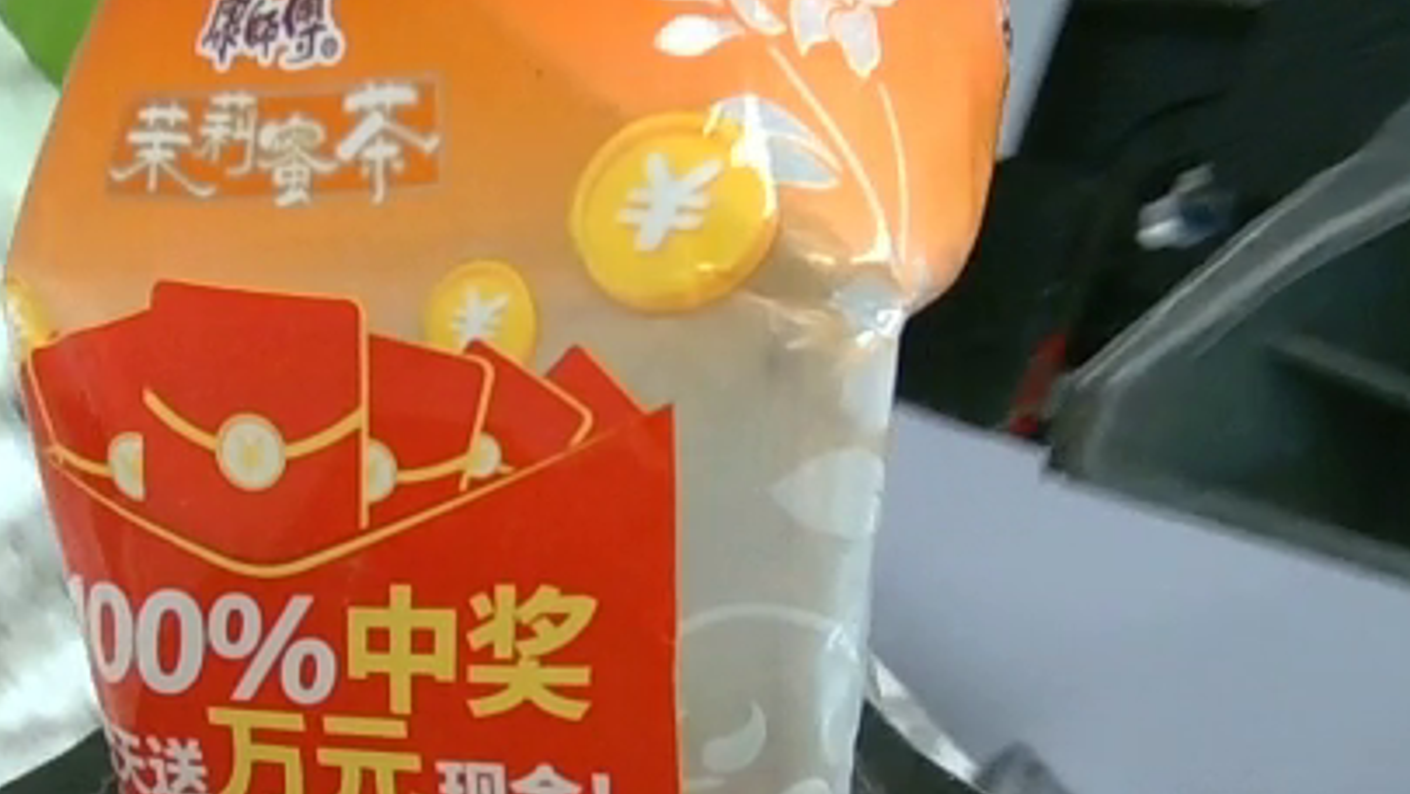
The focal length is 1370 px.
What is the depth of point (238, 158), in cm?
8.1
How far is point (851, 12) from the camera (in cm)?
7.9
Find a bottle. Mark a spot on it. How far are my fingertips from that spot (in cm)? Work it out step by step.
Where the fingertips would meet: pixel (513, 678), depth ~ 14.9 cm
Bottle: pixel (513, 165), depth ~ 7.6 cm
Forward = object depth - fingertip depth = 7.6 - 14.9 = -7.3 cm
Right of the fingertips ~ 0.3 cm
Down from the fingertips ~ -3.8 cm
Distance = sqrt(forward**2 + right**2 + down**2) = sqrt((-7.3)**2 + 0.3**2 + (-3.8)**2) = 8.2 cm
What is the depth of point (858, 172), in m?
0.076
